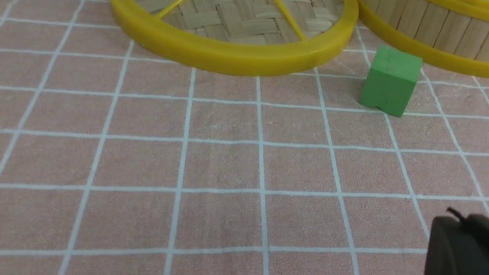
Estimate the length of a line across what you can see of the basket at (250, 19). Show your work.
Real span ≈ 20.8 cm
Edge pixels: (116, 19), (356, 19)
Span in pixels = 356 - 116 = 240 px
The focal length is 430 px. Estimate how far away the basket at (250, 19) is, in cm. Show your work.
Distance = focal length * real span / span in pixels = 430 * 20.8 / 240 = 37.3 cm
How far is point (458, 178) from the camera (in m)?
0.292
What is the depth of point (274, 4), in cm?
38.2
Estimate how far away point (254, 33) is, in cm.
36.6
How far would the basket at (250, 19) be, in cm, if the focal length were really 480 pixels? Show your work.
Distance = focal length * real span / span in pixels = 480 * 20.8 / 240 = 41.6 cm
